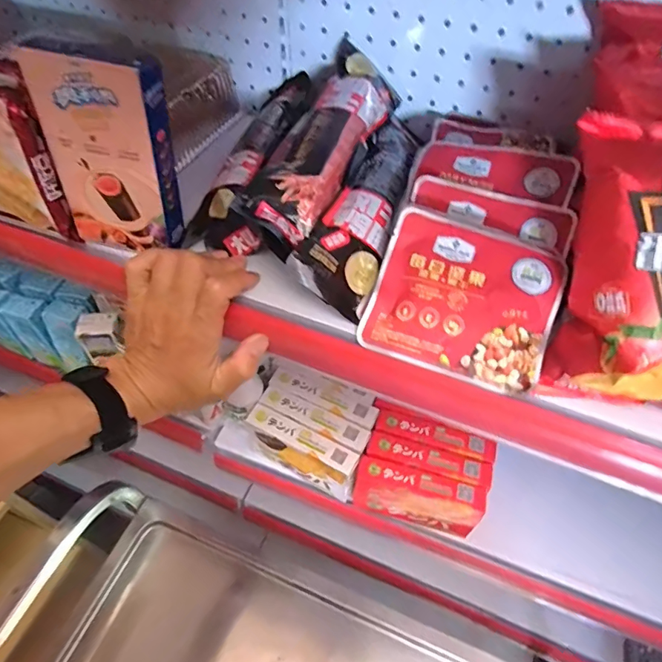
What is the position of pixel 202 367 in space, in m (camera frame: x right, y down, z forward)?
(-0.103, 0.029, 0.368)

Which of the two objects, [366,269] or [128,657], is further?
[128,657]

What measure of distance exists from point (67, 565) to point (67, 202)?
954 mm

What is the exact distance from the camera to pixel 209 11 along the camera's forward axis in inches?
19.93

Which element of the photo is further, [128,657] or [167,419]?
[128,657]

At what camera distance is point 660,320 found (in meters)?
0.273

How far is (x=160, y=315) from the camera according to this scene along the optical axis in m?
0.368

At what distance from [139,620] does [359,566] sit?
86.2cm

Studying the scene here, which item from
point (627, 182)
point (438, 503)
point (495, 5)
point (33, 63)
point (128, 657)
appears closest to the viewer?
point (627, 182)

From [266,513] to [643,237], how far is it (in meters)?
0.839

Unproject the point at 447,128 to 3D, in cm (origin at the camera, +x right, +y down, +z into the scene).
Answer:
(11.7, -20.4, 46.3)

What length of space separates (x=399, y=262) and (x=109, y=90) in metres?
0.233

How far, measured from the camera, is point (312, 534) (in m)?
0.971

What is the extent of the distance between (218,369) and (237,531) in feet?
2.587

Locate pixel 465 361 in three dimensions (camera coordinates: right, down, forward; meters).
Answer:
(0.098, 0.022, 0.336)

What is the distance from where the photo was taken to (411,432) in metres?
0.568

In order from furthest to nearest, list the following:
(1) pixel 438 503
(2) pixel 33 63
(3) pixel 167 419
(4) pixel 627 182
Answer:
(3) pixel 167 419 > (1) pixel 438 503 > (2) pixel 33 63 > (4) pixel 627 182

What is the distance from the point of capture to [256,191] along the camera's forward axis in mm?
351

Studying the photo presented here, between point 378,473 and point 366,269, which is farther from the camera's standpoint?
point 378,473

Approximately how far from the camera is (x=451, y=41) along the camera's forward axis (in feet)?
1.449

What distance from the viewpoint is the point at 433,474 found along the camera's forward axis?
0.534m

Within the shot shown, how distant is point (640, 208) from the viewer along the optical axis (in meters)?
0.272

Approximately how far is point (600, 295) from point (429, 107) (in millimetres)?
301
